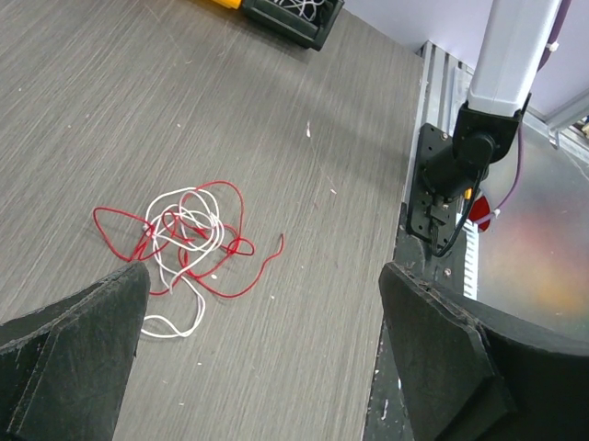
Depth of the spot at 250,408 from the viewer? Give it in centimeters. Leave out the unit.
34.7

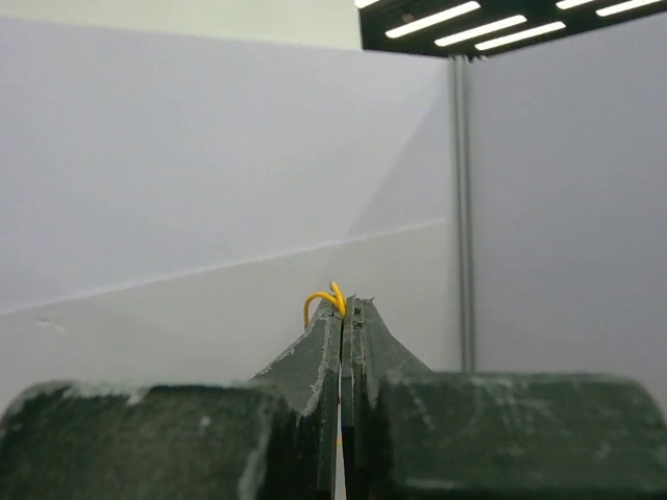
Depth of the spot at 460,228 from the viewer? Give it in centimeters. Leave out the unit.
105.3

